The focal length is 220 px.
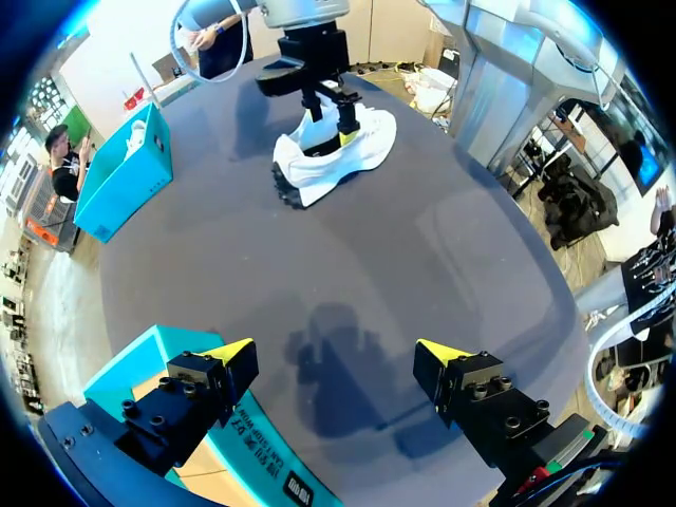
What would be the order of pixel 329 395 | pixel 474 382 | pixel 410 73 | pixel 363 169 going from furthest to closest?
pixel 410 73, pixel 363 169, pixel 329 395, pixel 474 382

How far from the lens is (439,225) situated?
1.180 ft

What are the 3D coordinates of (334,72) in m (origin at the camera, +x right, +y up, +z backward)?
(-0.002, 0.222, -0.198)

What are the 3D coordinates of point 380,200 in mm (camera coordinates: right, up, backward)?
(78, 102, -379)

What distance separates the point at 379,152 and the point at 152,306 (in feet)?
1.75

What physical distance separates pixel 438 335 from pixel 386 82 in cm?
252.1

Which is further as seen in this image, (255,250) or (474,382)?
(255,250)

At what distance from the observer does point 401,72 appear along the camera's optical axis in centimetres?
192.9

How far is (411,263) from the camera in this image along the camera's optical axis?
1.107 feet

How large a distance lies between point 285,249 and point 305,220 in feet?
0.20

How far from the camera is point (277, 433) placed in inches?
9.66

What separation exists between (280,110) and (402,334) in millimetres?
598

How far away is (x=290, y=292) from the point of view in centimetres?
32.7

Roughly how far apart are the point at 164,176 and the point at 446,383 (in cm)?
62.2

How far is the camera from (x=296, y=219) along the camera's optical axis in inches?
14.57

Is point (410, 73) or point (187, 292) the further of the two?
point (410, 73)

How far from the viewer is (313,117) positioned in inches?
12.47

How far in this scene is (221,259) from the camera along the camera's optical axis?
0.35m

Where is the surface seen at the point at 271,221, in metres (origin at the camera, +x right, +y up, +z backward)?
(-0.110, 0.064, -0.370)

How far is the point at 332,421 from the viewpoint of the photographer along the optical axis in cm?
25.7

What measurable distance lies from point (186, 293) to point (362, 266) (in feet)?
1.01

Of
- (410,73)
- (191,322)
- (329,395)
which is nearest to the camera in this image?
(329,395)

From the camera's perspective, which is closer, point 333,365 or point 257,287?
point 333,365
